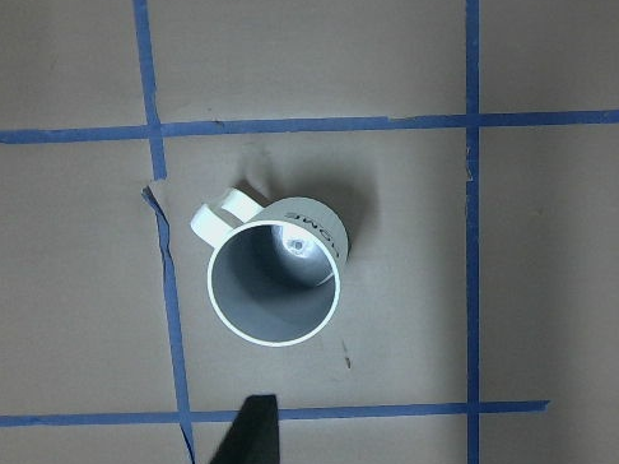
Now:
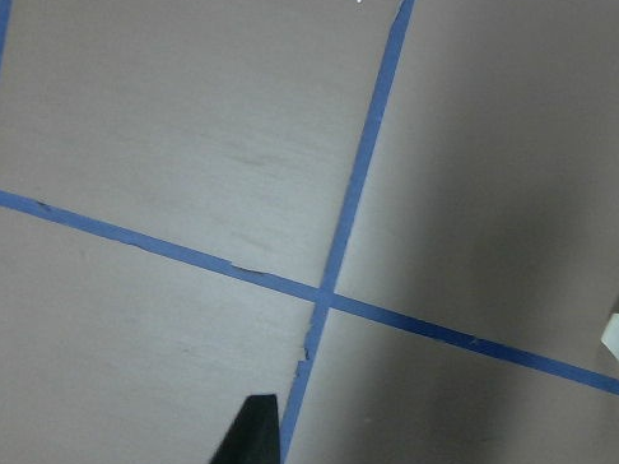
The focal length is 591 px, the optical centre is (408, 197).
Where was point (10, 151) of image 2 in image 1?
[177, 84]
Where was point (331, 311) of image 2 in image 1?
[481, 129]
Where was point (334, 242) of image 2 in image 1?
[466, 71]
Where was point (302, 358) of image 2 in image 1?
[468, 178]
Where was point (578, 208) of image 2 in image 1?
out of view
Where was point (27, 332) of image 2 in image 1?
hidden
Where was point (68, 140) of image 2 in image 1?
[223, 59]
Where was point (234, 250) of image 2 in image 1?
[387, 105]
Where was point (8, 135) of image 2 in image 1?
[171, 72]
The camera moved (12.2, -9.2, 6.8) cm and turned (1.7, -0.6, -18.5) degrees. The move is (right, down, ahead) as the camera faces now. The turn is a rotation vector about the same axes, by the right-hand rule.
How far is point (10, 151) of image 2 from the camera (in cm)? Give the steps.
In image 1: (177, 84)
Lens distortion: small
Without the rotation = (177, 84) rotated by (-1.7, 0.6, 18.5) degrees = (230, 37)
Disparity in x = 230 - 10 = 220 px
Pixels from centre = 230 - 408 = -178 px
Depth = (focal length * move right - pixels from centre * move ahead) / disparity = (591 * 12.2 - (-178) * 6.8) / 220 = (7210.2 - (-1210.4)) / 220 = 8420.6 / 220 = 38.3 cm
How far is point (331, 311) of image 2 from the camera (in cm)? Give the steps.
In image 1: (481, 129)
Lens distortion: small
Without the rotation = (481, 129) rotated by (-1.7, 0.6, 18.5) degrees = (502, 174)
Disparity in x = 502 - 331 = 171 px
Pixels from centre = 502 - 408 = 94 px
Depth = (focal length * move right - pixels from centre * move ahead) / disparity = (591 * 12.2 - 94 * 6.8) / 171 = (7210.2 - 639.2) / 171 = 6571 / 171 = 38.4 cm
